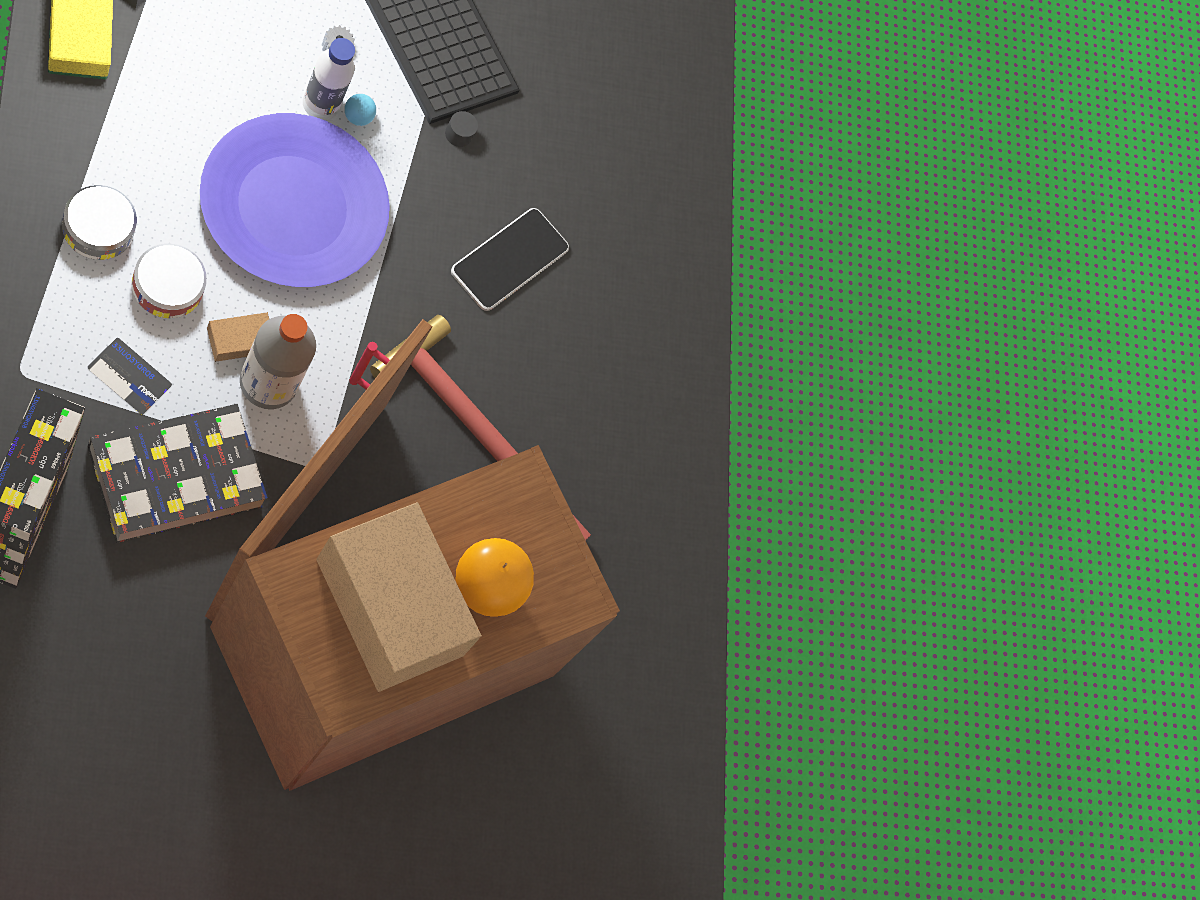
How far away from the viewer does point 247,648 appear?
2.737 meters

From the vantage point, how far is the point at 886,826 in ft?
12.256

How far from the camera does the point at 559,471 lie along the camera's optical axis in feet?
9.975

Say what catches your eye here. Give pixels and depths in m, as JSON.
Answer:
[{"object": "ball", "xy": [360, 109], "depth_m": 3.087}, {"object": "bottle", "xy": [330, 80], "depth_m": 3.016}]

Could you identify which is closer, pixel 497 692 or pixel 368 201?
pixel 497 692

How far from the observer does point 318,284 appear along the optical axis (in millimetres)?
3007

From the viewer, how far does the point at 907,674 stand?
3.830 m

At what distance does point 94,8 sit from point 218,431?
21.90 inches

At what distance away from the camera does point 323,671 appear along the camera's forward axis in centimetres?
260.0

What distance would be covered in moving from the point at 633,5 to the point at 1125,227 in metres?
1.276

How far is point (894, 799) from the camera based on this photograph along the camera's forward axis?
3.754 m

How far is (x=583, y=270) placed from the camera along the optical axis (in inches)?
123.74

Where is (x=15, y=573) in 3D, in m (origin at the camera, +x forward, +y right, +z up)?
(2.751, -0.643, -0.136)

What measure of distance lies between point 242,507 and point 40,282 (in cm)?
36.0

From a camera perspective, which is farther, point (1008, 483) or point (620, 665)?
point (1008, 483)

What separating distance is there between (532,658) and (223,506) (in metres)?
0.419

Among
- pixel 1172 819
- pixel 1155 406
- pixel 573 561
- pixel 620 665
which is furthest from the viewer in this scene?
pixel 1155 406

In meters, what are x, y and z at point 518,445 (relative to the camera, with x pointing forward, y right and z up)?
(3.036, -0.099, 0.005)
